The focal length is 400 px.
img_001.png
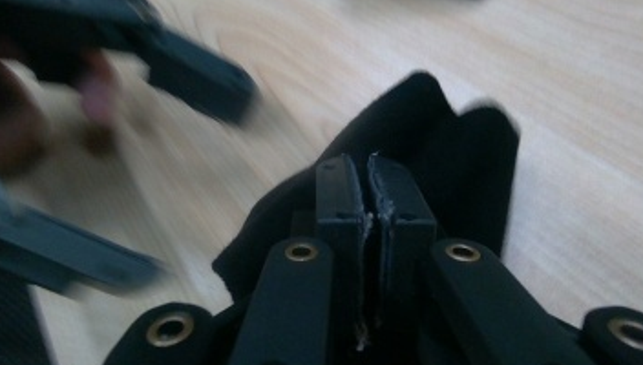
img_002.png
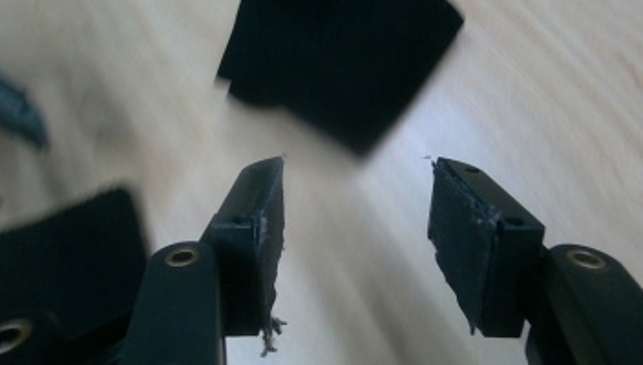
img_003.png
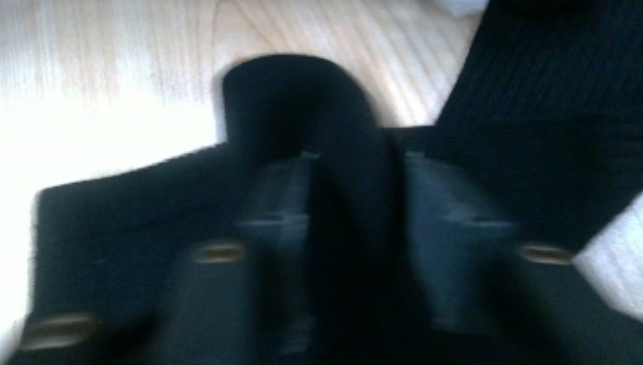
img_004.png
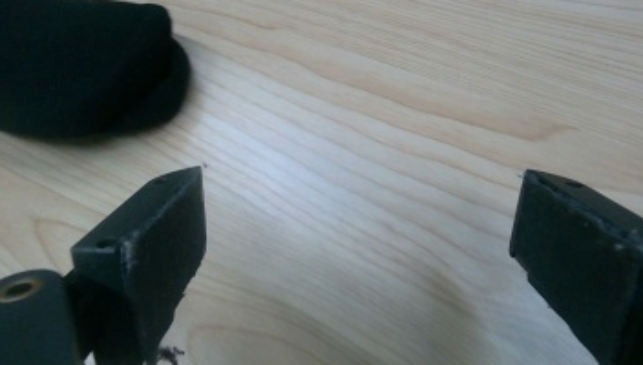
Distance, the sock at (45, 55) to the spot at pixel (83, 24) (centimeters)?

2.2 cm.

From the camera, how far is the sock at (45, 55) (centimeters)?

17.3 cm.

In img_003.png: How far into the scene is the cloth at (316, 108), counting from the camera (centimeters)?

11.0 cm.

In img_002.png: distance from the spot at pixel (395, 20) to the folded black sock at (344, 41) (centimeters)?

2.6 cm.

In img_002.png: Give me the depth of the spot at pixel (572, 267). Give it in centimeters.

6.5 cm.

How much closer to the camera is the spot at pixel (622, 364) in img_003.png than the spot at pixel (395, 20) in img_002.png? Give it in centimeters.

13.0 cm.

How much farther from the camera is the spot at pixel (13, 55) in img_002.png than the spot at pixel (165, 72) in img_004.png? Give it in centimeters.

4.9 cm.

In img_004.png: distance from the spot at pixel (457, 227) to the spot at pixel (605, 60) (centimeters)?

10.6 cm.

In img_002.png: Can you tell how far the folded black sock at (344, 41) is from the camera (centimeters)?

17.6 cm.

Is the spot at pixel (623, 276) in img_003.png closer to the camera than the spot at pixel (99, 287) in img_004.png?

No.

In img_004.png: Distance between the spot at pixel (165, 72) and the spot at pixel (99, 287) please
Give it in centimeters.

13.2 cm.

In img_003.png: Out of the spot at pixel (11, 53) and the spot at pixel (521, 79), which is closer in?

The spot at pixel (521, 79).

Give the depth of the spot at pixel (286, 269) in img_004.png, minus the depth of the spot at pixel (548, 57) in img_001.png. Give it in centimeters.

-2.9 cm.

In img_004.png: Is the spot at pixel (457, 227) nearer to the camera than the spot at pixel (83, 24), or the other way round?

The spot at pixel (457, 227).

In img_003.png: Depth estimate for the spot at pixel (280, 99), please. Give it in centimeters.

11.6 cm.

